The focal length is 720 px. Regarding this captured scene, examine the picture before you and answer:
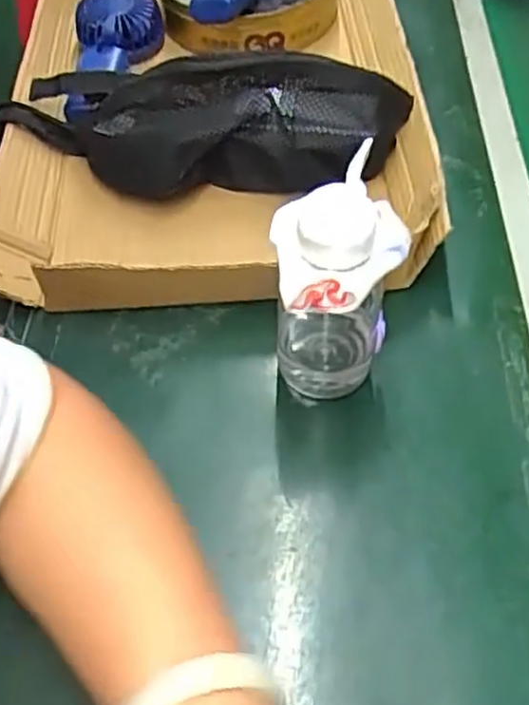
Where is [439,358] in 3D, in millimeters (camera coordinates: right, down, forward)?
(124, 3, 524)

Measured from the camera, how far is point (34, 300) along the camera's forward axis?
52.1 centimetres

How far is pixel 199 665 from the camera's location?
0.305 metres

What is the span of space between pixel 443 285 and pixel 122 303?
0.807ft

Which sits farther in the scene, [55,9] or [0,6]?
[0,6]

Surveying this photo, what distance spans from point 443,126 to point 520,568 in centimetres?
41.2

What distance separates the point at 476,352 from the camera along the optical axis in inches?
20.42

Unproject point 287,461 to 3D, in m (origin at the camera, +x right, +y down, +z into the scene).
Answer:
(0.014, 0.068, 0.472)

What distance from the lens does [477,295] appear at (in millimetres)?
544

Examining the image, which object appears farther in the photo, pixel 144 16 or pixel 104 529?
pixel 144 16

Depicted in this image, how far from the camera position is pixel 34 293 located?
0.523m

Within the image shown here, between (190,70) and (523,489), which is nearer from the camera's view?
(523,489)

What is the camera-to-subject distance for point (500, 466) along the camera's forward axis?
0.463 m

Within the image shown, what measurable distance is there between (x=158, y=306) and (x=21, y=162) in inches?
7.62

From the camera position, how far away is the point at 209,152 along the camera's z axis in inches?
21.81

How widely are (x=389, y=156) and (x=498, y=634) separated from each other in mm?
375

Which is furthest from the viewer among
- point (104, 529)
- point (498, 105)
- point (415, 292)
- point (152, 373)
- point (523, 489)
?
point (498, 105)

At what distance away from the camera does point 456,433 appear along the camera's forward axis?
1.581 ft

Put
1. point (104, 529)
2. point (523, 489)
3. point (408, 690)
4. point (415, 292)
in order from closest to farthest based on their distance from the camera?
1. point (104, 529)
2. point (408, 690)
3. point (523, 489)
4. point (415, 292)

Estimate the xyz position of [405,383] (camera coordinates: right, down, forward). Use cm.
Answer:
(9.8, 2.0, 51.5)

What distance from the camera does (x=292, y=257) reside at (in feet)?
1.293

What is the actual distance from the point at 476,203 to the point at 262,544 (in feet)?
1.091

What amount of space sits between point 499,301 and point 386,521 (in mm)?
189
